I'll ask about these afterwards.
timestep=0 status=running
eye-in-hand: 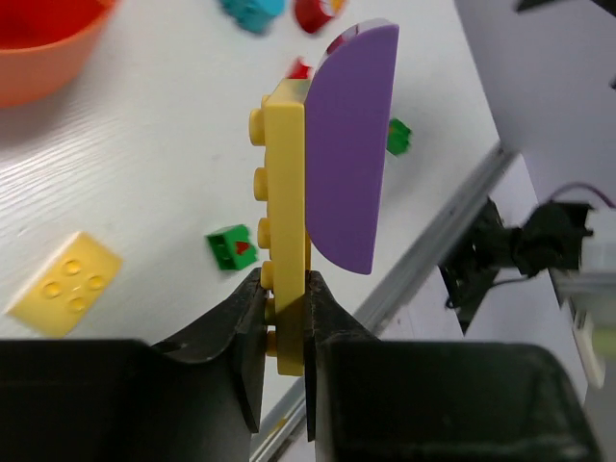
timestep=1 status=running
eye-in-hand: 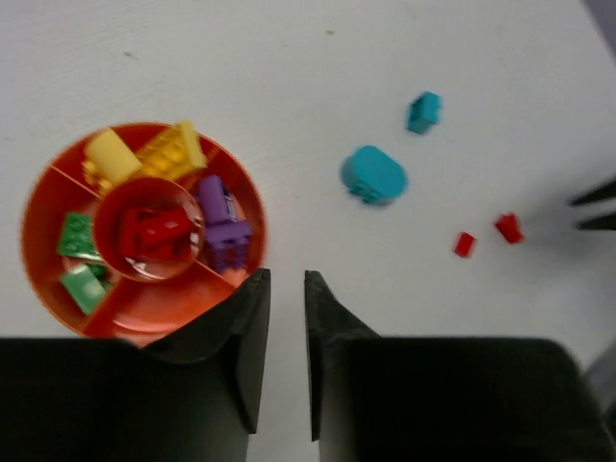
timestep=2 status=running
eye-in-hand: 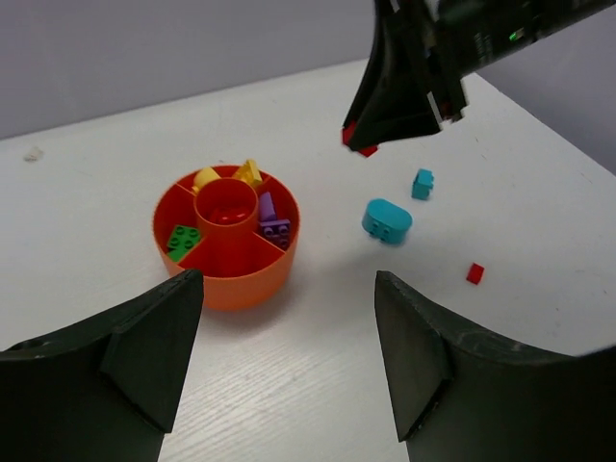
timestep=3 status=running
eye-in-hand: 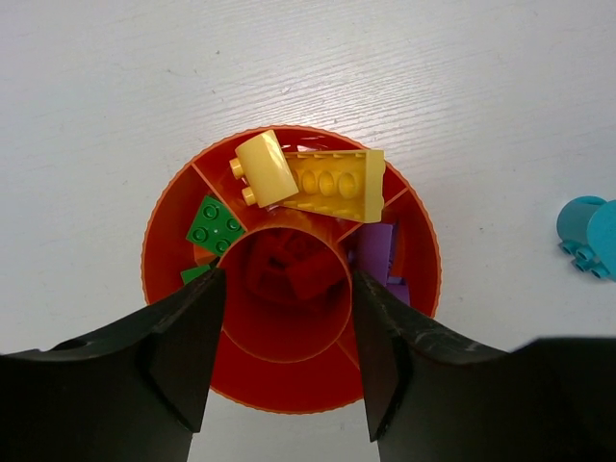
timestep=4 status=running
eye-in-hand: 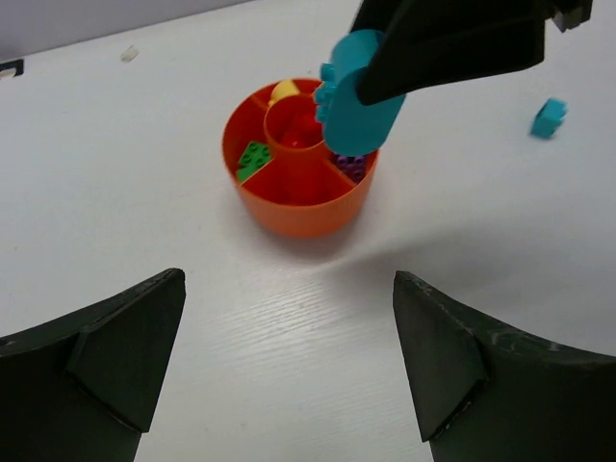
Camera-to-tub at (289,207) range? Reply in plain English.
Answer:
Roughly 332 mm from the viewpoint.
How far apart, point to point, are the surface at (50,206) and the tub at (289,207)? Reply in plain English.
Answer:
I'd say 317 mm.
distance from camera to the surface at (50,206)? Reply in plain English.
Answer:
Its depth is about 453 mm.
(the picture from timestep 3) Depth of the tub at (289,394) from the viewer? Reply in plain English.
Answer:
The camera is 209 mm from the tub at (289,394).
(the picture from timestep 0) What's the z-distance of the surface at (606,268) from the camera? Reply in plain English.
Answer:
The surface at (606,268) sits about 445 mm away.
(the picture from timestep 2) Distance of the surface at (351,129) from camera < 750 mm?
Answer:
Yes.
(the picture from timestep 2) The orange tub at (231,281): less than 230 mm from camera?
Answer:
No.
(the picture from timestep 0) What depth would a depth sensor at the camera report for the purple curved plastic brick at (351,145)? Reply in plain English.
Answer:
That's 93 mm.
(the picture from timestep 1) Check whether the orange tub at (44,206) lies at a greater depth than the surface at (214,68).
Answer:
No.
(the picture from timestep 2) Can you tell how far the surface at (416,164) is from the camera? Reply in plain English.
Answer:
It's about 605 mm away.
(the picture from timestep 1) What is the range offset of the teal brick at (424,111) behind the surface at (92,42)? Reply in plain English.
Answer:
About 53 mm further away.
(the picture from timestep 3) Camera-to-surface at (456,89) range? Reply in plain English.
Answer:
Somewhere near 255 mm.
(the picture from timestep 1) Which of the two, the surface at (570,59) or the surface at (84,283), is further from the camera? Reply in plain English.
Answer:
the surface at (570,59)
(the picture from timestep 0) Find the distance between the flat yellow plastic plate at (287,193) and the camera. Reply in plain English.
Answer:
Maybe 98 mm.
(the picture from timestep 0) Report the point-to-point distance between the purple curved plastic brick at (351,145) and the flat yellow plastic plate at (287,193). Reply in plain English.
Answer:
Just about 20 mm.
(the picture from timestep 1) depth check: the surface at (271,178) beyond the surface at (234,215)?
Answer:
Yes.
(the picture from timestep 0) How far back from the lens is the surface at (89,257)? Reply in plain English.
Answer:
Close to 234 mm.
